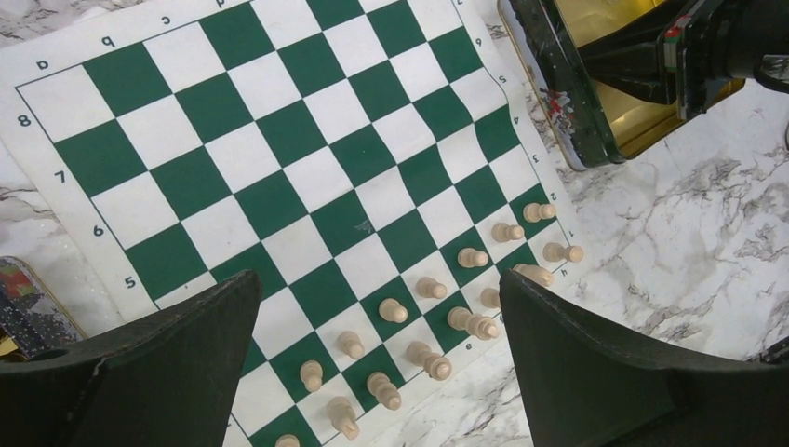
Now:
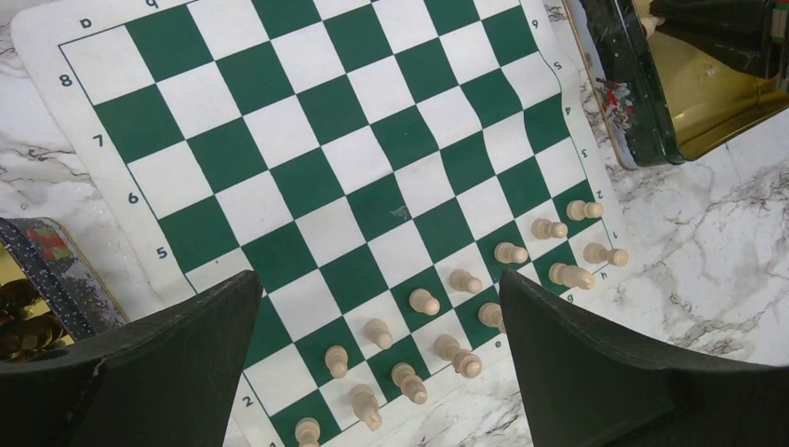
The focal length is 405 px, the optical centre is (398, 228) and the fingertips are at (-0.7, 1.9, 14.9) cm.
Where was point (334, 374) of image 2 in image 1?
[309, 388]
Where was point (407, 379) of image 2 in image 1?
[382, 387]
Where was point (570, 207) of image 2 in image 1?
[526, 210]
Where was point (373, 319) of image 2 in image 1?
[345, 332]
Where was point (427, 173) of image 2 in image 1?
[386, 188]
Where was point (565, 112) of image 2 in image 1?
[513, 121]
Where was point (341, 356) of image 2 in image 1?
[316, 370]
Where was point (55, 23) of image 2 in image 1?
[11, 67]
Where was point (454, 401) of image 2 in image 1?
[431, 406]
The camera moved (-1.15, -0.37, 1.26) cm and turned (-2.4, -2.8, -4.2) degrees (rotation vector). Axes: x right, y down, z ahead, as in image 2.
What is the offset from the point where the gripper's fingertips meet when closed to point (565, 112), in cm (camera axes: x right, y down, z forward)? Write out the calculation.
In image 1: (513, 121)
Lens distortion: small
Corrected for the turn = (513, 121) rotated by (2.4, 2.8, 4.2) degrees = (545, 111)
Parallax in x = 545 - 565 = -20 px
Pixels from centre = 545 - 398 = 147 px
Depth = (focal length * move right - pixels from centre * move ahead) / parallax = (405 * (-1.15) - 147 * 1.26) / (-20) = (-465.75 - 185.22) / (-20) = -650.97 / (-20) = 32.5 cm
Right of the camera = (x - centre x) * depth / focal length = (565 - 398) * 32.5 / 405 = 13.4 cm
Down from the camera = (y - centre y) * depth / focal length = (112 - 228) * 32.5 / 405 = -9.3 cm
From the fingertips = (right, down, depth) - fingertips = (13.4, -9.3, 32.5) - (-0.7, 1.9, 14.9) = (14.1, -11.2, 17.6) cm
Between the fingers? no
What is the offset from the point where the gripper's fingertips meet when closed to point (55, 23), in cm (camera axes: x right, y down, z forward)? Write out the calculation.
In image 1: (11, 67)
Lens distortion: small
Corrected for the turn = (11, 67) rotated by (2.4, 2.8, 4.2) degrees = (53, 28)
Parallax in y = 28 - 23 = 5 px, too small to triangulate
Depth ≈ 22.7 cm
Right of the camera ≈ -19.5 cm
Down from the camera ≈ -11.6 cm
From the fingertips = (right, down, depth) - fingertips = (-19.5, -11.6, 22.7) - (-0.7, 1.9, 14.9) = (-18.8, -13.5, 7.8) cm
Between the fingers? no
